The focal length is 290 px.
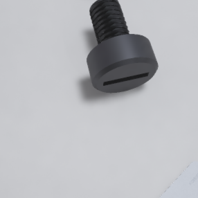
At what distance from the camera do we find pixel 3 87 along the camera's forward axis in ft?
0.598

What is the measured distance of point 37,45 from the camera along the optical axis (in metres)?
0.194

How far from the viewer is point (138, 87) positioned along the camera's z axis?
0.182 metres

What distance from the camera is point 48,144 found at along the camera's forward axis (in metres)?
0.168

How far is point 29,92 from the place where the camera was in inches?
7.13

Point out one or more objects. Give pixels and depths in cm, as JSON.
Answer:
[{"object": "bolt", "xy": [117, 53], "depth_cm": 14.8}]

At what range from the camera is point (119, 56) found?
0.147 meters

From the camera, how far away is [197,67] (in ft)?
0.615
